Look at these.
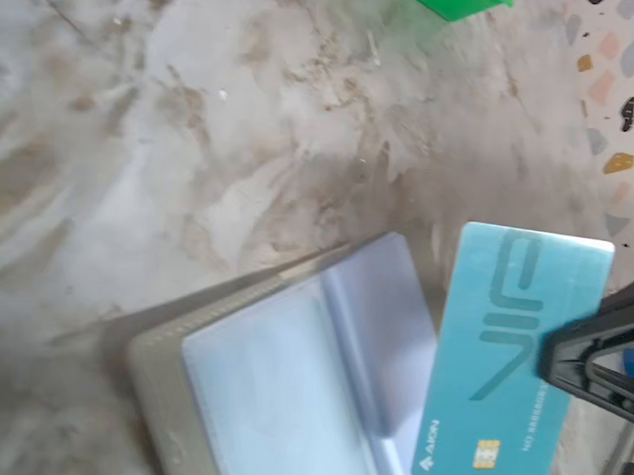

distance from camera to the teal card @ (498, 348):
0.147 metres
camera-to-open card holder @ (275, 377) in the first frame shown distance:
0.146 metres
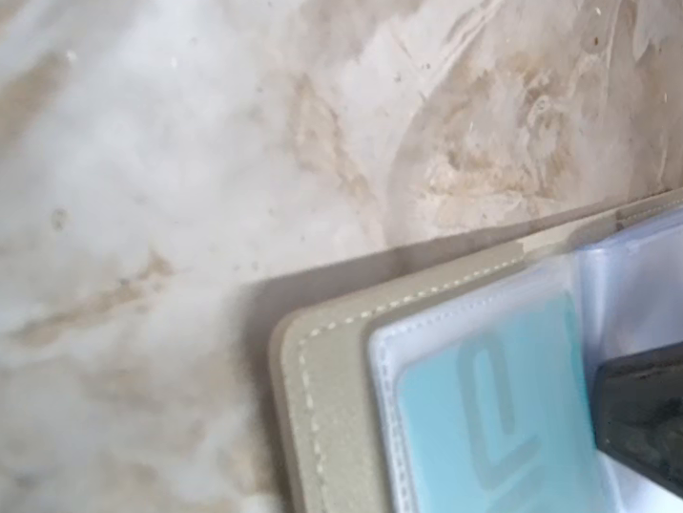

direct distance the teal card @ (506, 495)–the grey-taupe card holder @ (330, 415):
0.039 metres
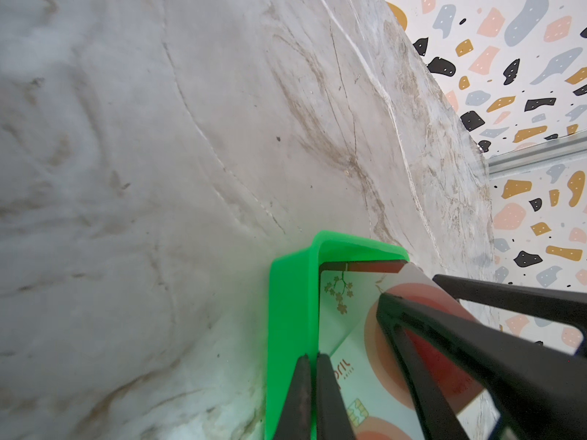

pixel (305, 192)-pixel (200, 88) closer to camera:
Pixel (200, 88)
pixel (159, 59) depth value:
0.117 metres
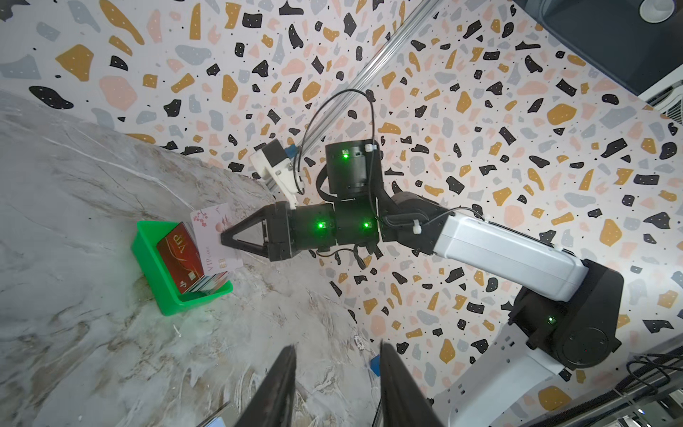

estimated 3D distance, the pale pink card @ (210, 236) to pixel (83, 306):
0.143 metres
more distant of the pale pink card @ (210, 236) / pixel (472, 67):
Pixel (472, 67)
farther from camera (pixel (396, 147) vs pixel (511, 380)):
Pixel (396, 147)
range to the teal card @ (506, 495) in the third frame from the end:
0.106 metres
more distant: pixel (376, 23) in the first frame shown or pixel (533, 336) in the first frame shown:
Pixel (376, 23) in the first frame shown
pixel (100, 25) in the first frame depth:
0.142 metres
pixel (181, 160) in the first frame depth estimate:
0.151 metres
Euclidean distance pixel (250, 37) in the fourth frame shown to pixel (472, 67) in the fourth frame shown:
0.649 metres
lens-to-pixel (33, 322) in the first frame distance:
0.113 metres
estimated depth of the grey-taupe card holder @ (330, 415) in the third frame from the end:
0.088 metres
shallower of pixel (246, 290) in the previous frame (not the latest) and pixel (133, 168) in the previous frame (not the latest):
Pixel (133, 168) in the previous frame (not the latest)
